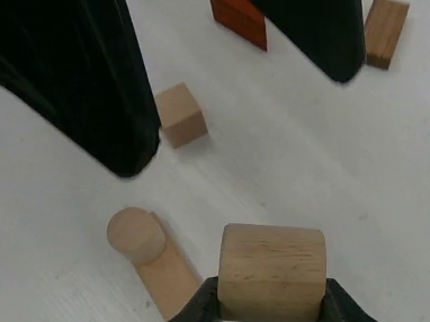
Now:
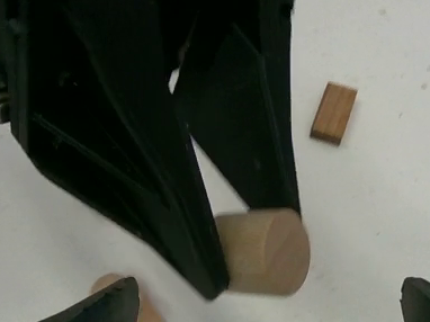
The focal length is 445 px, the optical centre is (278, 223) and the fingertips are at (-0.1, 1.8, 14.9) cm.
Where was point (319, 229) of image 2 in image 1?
[366, 163]
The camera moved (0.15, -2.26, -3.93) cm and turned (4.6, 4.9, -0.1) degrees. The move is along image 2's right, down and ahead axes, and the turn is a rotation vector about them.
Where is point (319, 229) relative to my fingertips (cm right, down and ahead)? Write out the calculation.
Same point in image 1: (366, 163)
Lens distortion: small
Corrected for the turn = (366, 163) rotated by (-4.6, -4.9, 0.1) degrees = (327, 200)
Parallax in y = 200 - 229 = -29 px
Pixels from centre = 200 - 223 = -23 px
Depth = (focal length * move down - pixels from centre * move ahead) / parallax = (445 * (-2.26) - (-23) * (-3.93)) / (-29) = (-1005.7 - 90.39) / (-29) = -1096.09 / (-29) = 37.8 cm
Right of the camera = (x - centre x) * depth / focal length = (319 - 278) * 37.8 / 445 = 3.5 cm
Down from the camera = (y - centre y) * depth / focal length = (229 - 223) * 37.8 / 445 = 0.5 cm
From the fingertips = (right, down, depth) - fingertips = (3.5, 0.5, 37.8) - (-0.1, 1.8, 14.9) = (3.6, -1.3, 22.9) cm
Between the fingers? no
